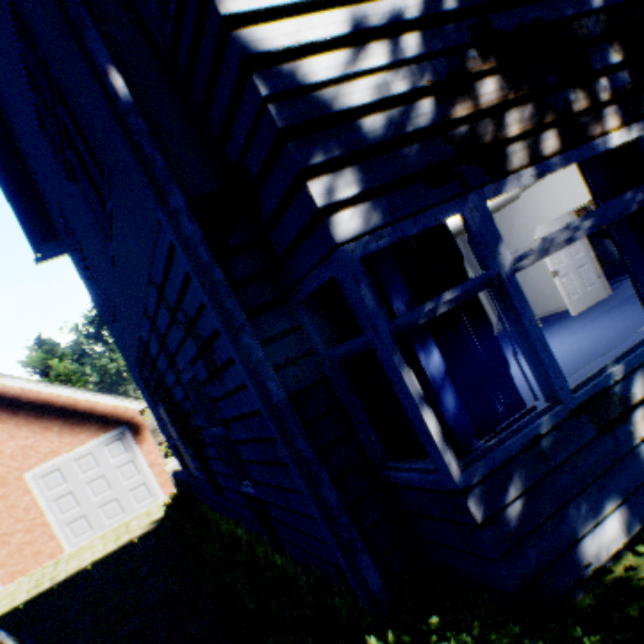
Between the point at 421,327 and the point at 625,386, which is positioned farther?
the point at 625,386

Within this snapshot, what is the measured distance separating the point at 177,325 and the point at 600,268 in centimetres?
1088

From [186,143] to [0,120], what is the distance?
943 centimetres

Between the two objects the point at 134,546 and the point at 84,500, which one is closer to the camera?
the point at 134,546

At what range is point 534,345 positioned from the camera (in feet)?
12.0

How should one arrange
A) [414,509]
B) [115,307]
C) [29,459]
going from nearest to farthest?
[414,509] → [115,307] → [29,459]

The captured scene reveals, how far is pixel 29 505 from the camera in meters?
19.8

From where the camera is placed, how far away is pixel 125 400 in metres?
20.8

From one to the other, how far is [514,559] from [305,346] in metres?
2.10

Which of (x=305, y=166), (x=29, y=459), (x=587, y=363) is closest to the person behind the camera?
(x=305, y=166)

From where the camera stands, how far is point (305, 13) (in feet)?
11.9

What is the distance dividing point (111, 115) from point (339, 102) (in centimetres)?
178

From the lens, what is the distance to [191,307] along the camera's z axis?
16.0ft

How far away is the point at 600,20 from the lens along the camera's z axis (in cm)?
452

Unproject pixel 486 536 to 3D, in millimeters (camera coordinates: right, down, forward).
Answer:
(993, 1300, 3278)

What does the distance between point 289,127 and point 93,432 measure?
19.8m

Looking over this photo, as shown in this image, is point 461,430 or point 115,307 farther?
point 115,307

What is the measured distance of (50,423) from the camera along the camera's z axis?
20.5m

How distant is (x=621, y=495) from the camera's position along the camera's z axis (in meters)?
3.66

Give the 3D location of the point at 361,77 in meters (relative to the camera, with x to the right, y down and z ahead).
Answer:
(0.26, -1.50, 3.66)

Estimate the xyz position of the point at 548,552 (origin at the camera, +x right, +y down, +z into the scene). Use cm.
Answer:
(143, 146, 339)

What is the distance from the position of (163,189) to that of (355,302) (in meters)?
1.71

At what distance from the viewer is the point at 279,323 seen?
436 cm
